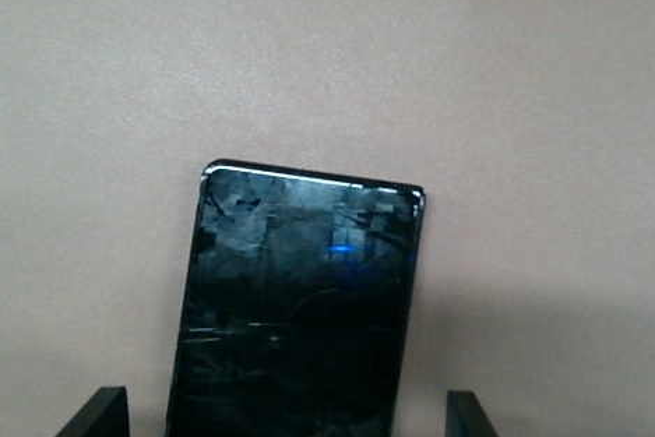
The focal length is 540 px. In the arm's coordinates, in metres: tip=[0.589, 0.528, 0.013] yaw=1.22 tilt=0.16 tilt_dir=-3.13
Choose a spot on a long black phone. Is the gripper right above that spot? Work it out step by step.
Long black phone: pixel (288, 346)
Where the gripper would land: (293, 400)
Error right in the picture ≈ -0.001 m
Error up in the picture ≈ 0.017 m
Picture right, in the arm's axes = (cos(yaw), sin(yaw)) = (cos(1.22), sin(1.22)) = (0.344, 0.939)
Picture up, in the arm's axes = (-sin(yaw), cos(yaw)) = (-0.939, 0.344)
Move = error right × picture right + error up × picture up = -0.001 × (0.344, 0.939) + 0.017 × (-0.939, 0.344) = (-0.016, 0.005) m
New position = tip + move = (0.589, 0.528) + (-0.016, 0.005) = (0.573, 0.533) m
Distance to move = √((-0.016)² + 0.005²) = 0.017 m
Lined up (within 0.02 m)? 0.017 < 0.02, so yes
